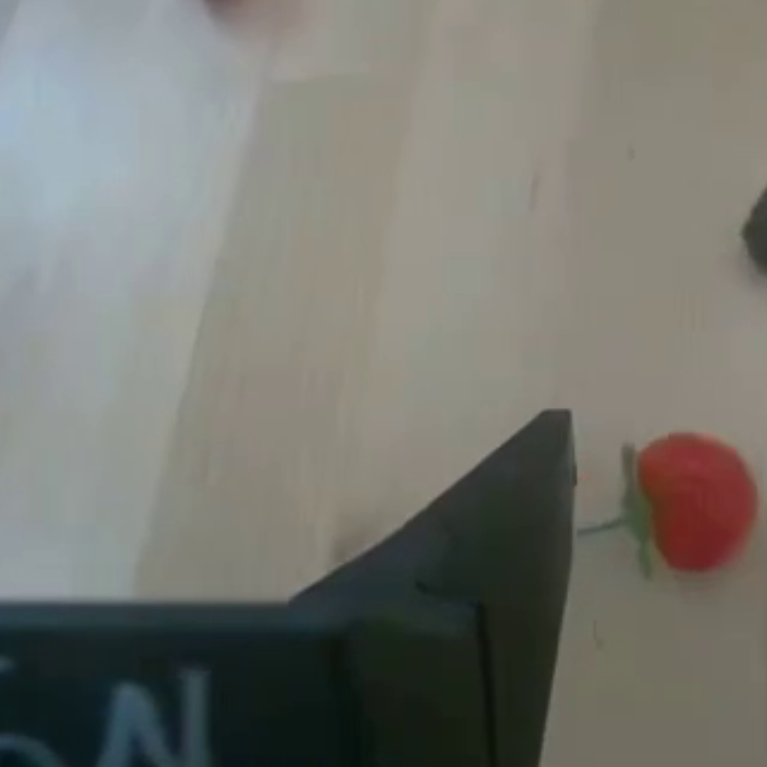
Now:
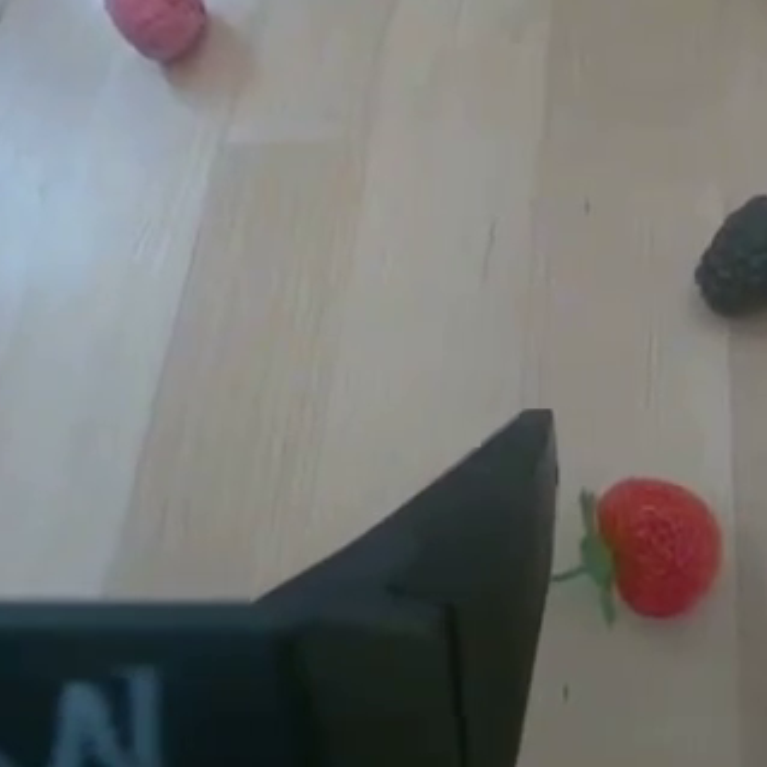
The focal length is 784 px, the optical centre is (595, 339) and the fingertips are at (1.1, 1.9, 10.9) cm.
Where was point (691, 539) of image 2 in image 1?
[727, 496]
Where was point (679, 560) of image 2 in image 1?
[715, 516]
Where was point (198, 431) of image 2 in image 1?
[239, 376]
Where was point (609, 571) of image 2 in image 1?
[647, 524]
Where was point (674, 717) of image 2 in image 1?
[705, 670]
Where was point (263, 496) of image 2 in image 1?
[303, 443]
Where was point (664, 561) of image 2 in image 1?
[701, 516]
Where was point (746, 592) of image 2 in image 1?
out of view
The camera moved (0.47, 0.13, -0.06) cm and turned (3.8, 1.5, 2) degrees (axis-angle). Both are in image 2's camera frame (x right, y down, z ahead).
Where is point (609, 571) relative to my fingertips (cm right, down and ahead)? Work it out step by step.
Match in image 1: (647, 524)
Lens distortion: small
Without the rotation = (647, 524) rotated by (-3.8, -1.5, -2) degrees = (635, 578)
Shift in x = 635 - 609 = 26 px
Pixels from centre = 635 - 595 = 40 px
Depth = (focal length × move right - pixels from centre × move ahead) / shift = (784 × 0.47 - 40 × (-0.06)) / 26 = (368.48 - (-2.4)) / 26 = 370.88 / 26 = 14.3 cm
Right of the camera = (x - centre x) × depth / focal length = (609 - 595) × 14.3 / 784 = 0.3 cm
Down from the camera = (y - centre y) × depth / focal length = (571 - 339) × 14.3 / 784 = 4.2 cm
Offset = (right, down, depth) - fingertips = (0.3, 4.2, 14.3) - (1.1, 1.9, 10.9) = (-0.8, 2.3, 3.4) cm
Between the fingers? no
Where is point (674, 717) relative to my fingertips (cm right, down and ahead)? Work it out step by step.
Match in image 1: (705, 670)
Lens distortion: small
Without the rotation = (705, 670) rotated by (-3.8, -1.5, -2) degrees = (700, 728)
Shift in x = 700 - 674 = 26 px
Pixels from centre = 700 - 595 = 105 px
Depth = (focal length × move right - pixels from centre × move ahead) / shift = (784 × 0.47 - 105 × (-0.06)) / 26 = (368.48 - (-6.3)) / 26 = 374.78 / 26 = 14.4 cm
Right of the camera = (x - centre x) × depth / focal length = (674 - 595) × 14.4 / 784 = 1.5 cm
Down from the camera = (y - centre y) × depth / focal length = (717 - 339) × 14.4 / 784 = 6.9 cm
Offset = (right, down, depth) - fingertips = (1.5, 6.9, 14.4) - (1.1, 1.9, 10.9) = (0.4, 5.0, 3.5) cm
Between the fingers? no
